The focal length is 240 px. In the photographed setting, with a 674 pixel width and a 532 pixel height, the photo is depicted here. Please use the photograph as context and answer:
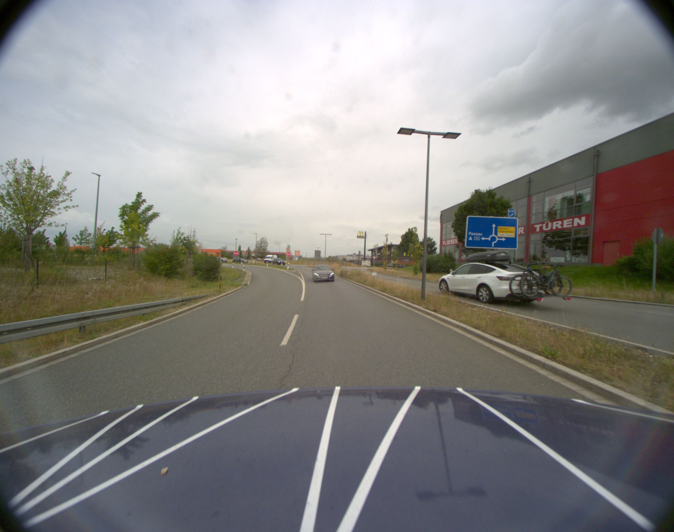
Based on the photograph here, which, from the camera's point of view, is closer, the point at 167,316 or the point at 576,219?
the point at 167,316

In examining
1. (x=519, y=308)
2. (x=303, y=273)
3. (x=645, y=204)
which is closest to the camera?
(x=519, y=308)

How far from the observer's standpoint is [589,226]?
21.6 metres

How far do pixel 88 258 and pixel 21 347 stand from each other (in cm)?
2085

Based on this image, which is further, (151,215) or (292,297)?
(151,215)

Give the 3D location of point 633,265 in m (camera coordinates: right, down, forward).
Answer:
(19.01, -0.22, 15.22)

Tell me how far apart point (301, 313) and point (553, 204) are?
102 ft

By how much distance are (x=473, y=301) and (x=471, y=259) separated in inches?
1381

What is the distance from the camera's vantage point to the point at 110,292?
11.0m

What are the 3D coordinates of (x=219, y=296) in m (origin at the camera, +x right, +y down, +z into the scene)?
(-6.22, 1.46, 12.34)

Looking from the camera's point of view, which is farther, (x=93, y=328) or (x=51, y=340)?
(x=93, y=328)

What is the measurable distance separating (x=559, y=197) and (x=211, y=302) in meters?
33.6

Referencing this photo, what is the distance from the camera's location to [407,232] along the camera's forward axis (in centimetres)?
4792

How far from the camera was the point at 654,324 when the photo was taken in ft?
20.7

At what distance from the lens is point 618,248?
64.1ft

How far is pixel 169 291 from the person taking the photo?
44.4 feet

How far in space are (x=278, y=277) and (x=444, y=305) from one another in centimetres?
2208

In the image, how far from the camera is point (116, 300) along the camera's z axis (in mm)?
9725

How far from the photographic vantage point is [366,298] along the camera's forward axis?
36.4 feet

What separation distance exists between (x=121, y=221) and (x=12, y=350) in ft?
69.3

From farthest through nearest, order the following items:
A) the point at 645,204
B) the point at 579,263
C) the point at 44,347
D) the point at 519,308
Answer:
the point at 579,263 → the point at 645,204 → the point at 519,308 → the point at 44,347

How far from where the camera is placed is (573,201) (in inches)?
977

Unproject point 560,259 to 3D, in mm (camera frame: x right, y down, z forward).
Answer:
(22652, -891, 24167)
